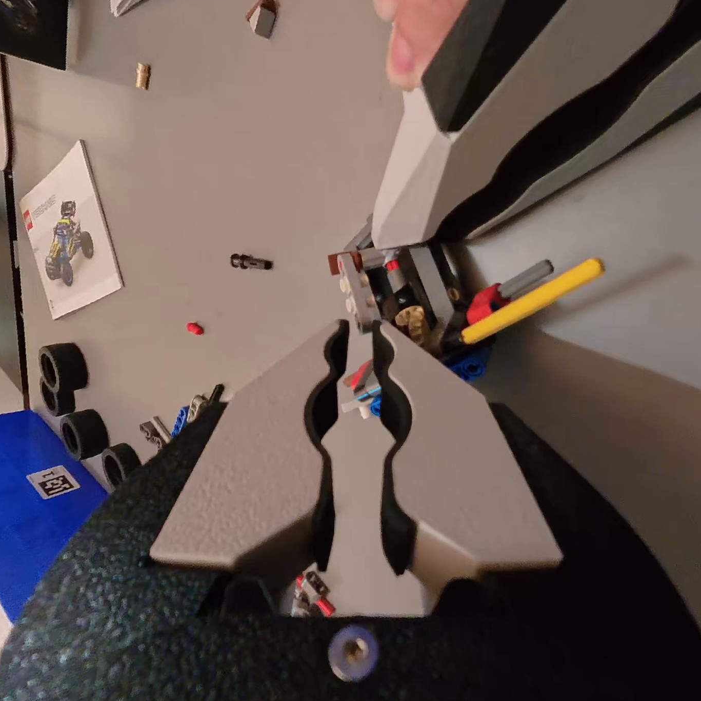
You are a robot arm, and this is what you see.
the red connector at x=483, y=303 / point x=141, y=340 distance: 26 cm
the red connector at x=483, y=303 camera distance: 12 cm
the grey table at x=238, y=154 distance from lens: 21 cm
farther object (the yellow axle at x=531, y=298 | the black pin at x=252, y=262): the black pin
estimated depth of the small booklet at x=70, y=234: 33 cm
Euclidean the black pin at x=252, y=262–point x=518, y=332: 13 cm
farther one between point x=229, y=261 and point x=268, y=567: point x=229, y=261
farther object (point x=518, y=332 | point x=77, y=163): point x=77, y=163
